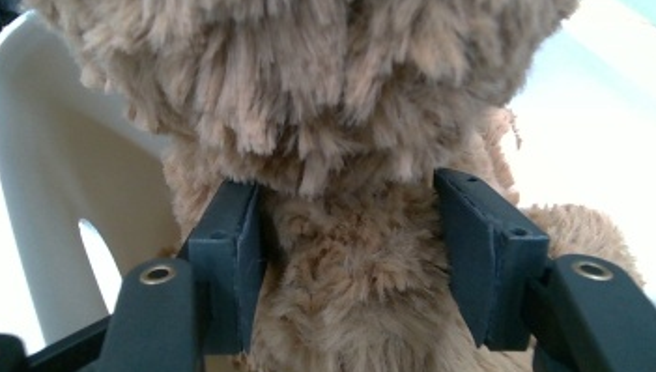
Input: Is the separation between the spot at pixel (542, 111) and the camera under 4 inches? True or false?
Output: False.
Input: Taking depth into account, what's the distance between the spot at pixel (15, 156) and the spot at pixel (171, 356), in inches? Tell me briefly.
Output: The distance is about 3.2 inches.
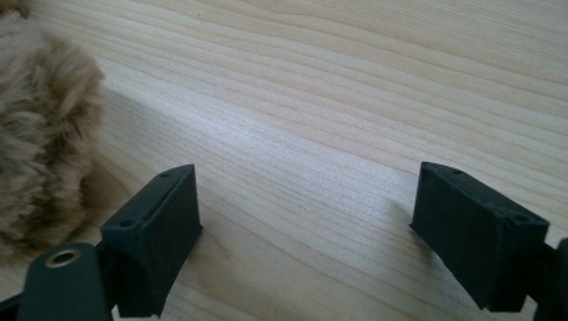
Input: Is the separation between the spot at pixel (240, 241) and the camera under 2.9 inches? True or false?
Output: False.
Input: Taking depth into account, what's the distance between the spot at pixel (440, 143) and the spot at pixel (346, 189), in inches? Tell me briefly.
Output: The distance is about 1.8 inches.
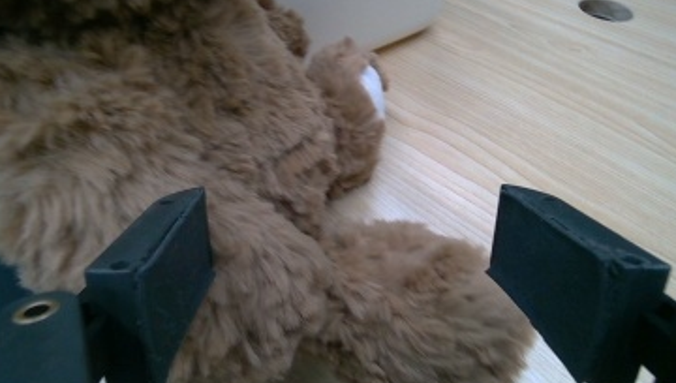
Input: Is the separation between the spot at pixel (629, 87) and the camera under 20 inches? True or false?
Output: True.
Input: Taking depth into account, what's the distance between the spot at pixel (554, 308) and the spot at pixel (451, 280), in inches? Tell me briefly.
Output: The distance is about 2.7 inches.
